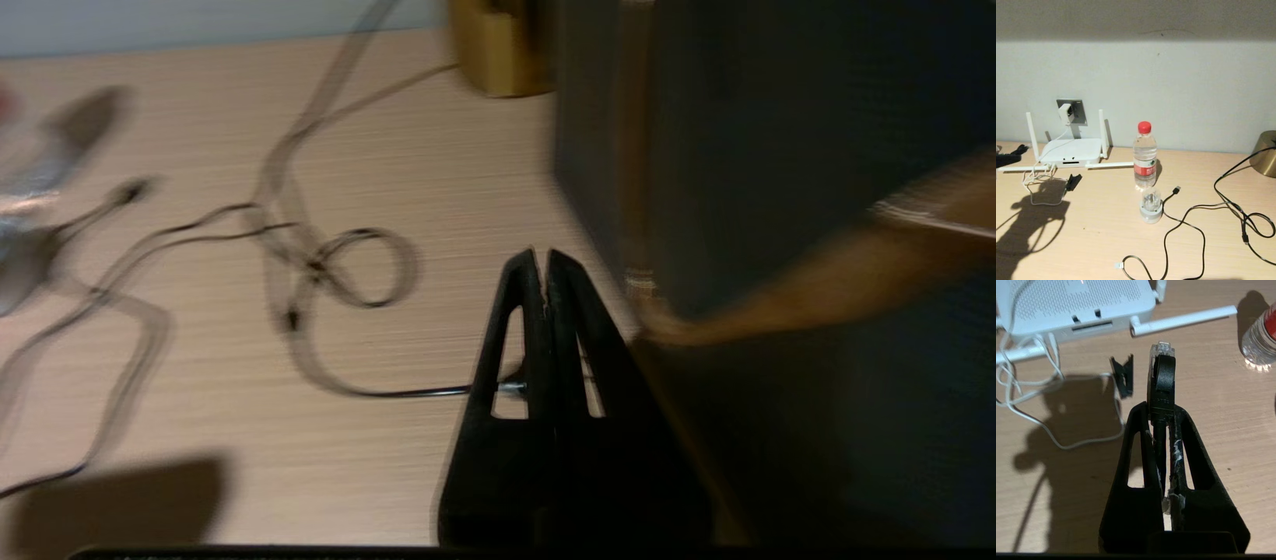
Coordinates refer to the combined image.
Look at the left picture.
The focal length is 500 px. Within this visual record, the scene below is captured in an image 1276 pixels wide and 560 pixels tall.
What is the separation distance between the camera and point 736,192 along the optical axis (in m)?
0.177

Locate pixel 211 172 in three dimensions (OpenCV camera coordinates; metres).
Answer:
(-0.243, -0.093, 0.422)

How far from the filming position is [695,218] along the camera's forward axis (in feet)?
0.680

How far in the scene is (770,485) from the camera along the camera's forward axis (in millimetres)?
223

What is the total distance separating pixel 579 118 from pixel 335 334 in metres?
0.208

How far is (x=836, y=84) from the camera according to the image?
0.126 meters

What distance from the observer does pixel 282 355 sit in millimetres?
333

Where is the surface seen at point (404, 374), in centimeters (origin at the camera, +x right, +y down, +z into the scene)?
(-6.1, 5.8, 32.2)

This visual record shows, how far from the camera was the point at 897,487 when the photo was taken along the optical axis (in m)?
0.155

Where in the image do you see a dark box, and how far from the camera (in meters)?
[779, 155], 0.153 meters

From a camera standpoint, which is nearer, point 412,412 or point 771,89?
point 771,89

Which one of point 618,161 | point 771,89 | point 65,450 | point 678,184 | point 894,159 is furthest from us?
point 65,450

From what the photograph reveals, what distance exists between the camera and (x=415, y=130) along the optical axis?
0.435 metres

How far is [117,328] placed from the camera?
13.78 inches

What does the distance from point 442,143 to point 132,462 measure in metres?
0.309

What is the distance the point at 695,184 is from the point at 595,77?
8.9 centimetres

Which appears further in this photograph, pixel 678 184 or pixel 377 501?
pixel 377 501

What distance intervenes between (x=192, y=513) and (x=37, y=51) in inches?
20.91
